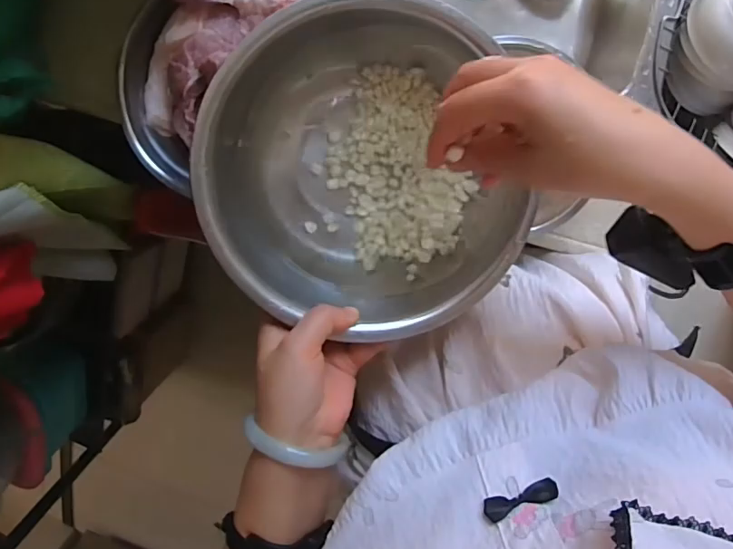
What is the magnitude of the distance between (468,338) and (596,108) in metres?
0.200

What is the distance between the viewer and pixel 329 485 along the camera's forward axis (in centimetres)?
35.7

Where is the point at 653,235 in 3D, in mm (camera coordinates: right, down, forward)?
(166, -17, 293)

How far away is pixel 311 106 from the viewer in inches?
15.63

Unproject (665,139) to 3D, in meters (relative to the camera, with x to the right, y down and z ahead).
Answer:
(0.143, -0.060, 0.233)

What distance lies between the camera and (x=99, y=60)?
50.5cm

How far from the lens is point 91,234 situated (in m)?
0.565

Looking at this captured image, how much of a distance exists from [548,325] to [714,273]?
0.143 meters

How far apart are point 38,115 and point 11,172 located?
0.777ft

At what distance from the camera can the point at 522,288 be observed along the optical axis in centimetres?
42.5

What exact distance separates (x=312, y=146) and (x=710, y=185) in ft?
0.908

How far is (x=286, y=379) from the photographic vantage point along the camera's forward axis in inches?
13.07

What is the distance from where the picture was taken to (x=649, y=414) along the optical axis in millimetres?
296

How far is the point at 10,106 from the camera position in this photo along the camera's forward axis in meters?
0.424

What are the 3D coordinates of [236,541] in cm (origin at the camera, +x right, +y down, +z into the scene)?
(-8.8, 18.8, 34.6)

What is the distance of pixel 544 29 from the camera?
65.9cm
